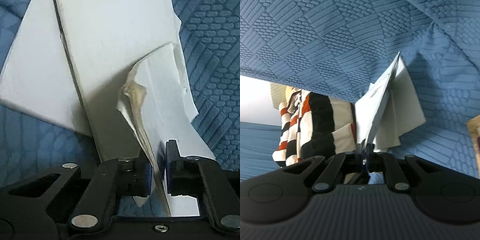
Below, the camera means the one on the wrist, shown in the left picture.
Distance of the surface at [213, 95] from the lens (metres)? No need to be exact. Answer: Somewhere near 0.35 m.
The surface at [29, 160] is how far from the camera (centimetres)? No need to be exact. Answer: Maybe 16 cm.
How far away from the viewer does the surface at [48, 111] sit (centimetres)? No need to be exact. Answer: It's 16 cm away.
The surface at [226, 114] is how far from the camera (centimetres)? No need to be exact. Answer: Roughly 35 cm from the viewpoint.
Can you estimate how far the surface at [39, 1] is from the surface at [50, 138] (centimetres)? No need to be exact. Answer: About 9 cm apart.
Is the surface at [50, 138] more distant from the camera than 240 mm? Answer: No
